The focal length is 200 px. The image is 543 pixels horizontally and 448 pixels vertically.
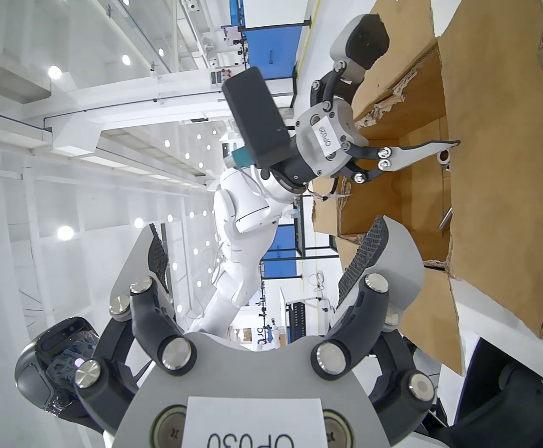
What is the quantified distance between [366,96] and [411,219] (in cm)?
29.4

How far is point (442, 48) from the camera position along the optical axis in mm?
169

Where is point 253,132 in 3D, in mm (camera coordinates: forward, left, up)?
(153, 4, 65)

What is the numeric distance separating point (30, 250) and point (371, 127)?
4.508 meters

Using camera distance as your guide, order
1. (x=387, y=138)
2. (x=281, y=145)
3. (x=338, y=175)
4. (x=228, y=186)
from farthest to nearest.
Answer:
(x=387, y=138) → (x=228, y=186) → (x=338, y=175) → (x=281, y=145)

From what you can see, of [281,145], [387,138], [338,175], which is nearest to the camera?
[281,145]

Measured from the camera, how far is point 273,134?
0.499 ft

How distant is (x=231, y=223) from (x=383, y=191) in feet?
1.267

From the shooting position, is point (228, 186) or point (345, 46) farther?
point (228, 186)

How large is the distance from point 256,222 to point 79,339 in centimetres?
55.1

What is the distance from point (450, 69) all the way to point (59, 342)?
818 mm

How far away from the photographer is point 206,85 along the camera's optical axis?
12.736 feet

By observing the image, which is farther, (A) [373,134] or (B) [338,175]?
(A) [373,134]

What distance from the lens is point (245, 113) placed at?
153 millimetres

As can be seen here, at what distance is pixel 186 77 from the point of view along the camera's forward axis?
3.779 metres

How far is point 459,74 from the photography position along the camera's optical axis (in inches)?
6.29

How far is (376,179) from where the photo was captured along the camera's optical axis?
0.482 m

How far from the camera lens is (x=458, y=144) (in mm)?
174

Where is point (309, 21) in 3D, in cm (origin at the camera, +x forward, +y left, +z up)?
(290.5, -79.4, 302.8)

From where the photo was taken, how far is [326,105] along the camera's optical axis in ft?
0.666

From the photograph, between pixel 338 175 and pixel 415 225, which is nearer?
pixel 338 175

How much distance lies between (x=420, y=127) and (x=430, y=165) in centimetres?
8.0

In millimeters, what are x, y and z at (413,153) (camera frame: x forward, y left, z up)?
(173, -140, 58)
